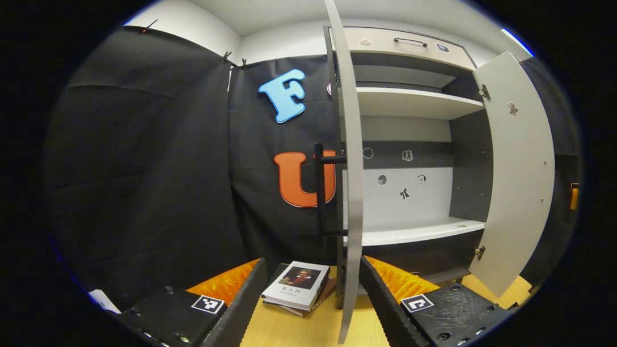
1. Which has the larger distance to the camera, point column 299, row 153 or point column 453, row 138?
Point column 299, row 153.
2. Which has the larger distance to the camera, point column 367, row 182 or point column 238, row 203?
Point column 238, row 203.
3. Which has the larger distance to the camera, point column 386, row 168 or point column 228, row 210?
Point column 228, row 210.
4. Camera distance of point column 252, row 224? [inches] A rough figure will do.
35 inches.
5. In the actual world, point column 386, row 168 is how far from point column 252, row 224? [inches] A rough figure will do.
29 inches.
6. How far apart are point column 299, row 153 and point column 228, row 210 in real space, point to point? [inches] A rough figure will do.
19 inches.
